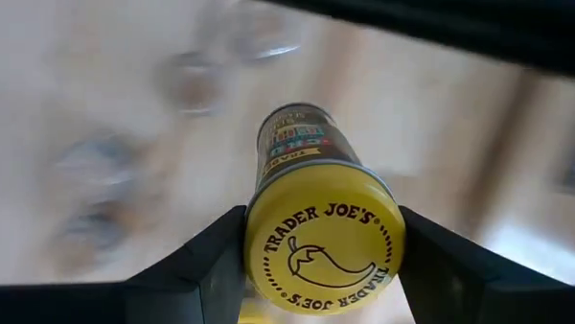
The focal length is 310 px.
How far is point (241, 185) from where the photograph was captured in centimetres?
26.3

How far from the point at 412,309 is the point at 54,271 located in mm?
280

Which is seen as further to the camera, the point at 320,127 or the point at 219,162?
the point at 219,162

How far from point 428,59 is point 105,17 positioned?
256mm

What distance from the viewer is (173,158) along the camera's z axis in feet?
0.812

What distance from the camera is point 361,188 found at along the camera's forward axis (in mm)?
83

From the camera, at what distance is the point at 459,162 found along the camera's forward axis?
11.77 inches

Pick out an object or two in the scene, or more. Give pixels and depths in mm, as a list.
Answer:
- yellow-lidded spice jar [323, 235]: 86 mm

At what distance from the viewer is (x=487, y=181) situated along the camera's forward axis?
0.310 meters

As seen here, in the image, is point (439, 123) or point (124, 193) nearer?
point (124, 193)

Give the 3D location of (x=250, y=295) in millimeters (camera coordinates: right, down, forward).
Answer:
(-22, 78, 181)

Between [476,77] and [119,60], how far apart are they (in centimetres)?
30.1

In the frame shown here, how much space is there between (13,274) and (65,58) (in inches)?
6.83

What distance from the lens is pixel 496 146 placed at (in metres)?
0.303

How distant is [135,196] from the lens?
248 mm

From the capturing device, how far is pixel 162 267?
0.064 metres

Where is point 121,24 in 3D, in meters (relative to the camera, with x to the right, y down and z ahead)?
(-0.118, -0.097, 0.221)
